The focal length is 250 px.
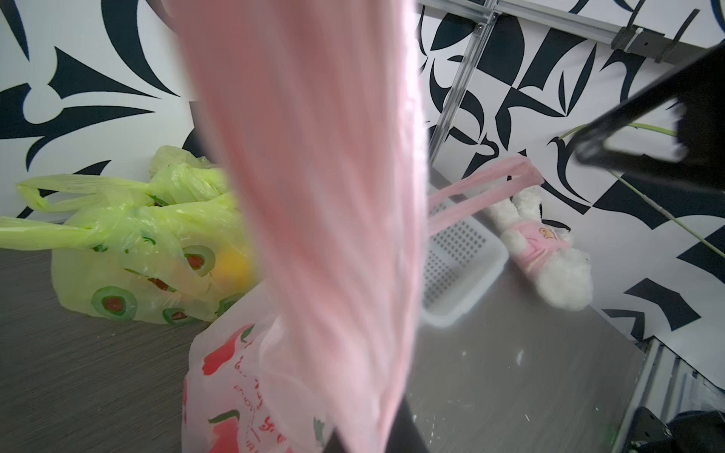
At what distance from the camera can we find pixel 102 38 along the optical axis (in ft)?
1.152

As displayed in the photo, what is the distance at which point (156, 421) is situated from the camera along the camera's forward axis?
0.939ft

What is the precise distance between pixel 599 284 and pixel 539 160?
324mm

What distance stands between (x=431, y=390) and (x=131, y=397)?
383mm

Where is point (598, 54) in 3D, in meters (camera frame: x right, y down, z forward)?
(0.493, -0.329, 0.544)

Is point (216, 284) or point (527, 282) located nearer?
point (216, 284)

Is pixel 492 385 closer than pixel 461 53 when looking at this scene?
Yes

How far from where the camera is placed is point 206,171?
0.356 m

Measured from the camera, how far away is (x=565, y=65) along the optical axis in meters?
0.592

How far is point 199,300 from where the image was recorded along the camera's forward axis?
31.9cm

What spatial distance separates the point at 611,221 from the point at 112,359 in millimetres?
934

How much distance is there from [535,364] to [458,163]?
1.990ft

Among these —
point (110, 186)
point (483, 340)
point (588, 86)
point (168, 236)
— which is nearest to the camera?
point (168, 236)

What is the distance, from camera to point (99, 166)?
0.431 meters

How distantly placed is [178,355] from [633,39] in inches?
35.83

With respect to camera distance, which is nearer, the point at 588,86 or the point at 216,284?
the point at 216,284

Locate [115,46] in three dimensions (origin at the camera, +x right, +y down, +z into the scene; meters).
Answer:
(-0.365, -0.229, 0.363)

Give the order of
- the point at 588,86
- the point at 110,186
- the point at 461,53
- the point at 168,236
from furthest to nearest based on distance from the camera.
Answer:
the point at 461,53 > the point at 588,86 > the point at 110,186 > the point at 168,236

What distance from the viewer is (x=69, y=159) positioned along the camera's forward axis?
1.327 feet

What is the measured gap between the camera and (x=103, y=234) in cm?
24.0

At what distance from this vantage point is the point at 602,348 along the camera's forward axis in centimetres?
51.1

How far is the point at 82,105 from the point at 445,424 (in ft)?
2.251

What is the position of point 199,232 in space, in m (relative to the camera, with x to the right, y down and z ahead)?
(-0.199, 0.016, 0.297)
